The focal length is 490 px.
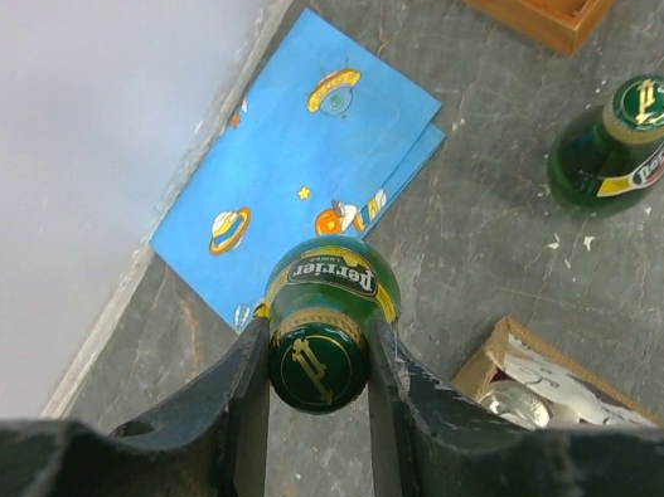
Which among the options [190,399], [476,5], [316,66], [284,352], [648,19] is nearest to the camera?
[190,399]

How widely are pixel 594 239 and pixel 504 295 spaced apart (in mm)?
79

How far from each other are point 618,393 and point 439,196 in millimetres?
205

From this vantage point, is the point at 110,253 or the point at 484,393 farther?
the point at 110,253

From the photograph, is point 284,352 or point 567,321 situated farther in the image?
point 567,321

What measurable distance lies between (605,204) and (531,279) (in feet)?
0.361

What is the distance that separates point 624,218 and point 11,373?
1.913 feet

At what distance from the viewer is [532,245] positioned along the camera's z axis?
39.6 cm

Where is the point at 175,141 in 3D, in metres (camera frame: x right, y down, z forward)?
(-0.153, -0.104, 0.480)

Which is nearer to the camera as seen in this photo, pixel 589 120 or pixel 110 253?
pixel 589 120

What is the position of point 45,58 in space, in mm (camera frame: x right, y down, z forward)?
(-203, -135, 346)

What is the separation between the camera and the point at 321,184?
0.455 meters

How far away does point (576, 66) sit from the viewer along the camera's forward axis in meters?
0.390

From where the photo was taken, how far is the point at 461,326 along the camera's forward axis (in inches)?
16.26

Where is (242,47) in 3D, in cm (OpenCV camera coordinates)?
(-8.7, -19.5, 47.8)

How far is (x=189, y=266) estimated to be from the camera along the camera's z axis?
1.654 feet

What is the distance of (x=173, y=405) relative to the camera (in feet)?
0.270

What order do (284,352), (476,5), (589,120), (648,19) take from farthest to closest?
(476,5)
(648,19)
(589,120)
(284,352)

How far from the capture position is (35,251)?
430mm

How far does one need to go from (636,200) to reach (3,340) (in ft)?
1.760

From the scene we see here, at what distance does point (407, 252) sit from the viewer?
43.3cm

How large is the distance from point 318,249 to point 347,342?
0.188 feet

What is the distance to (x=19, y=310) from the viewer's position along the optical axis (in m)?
0.454
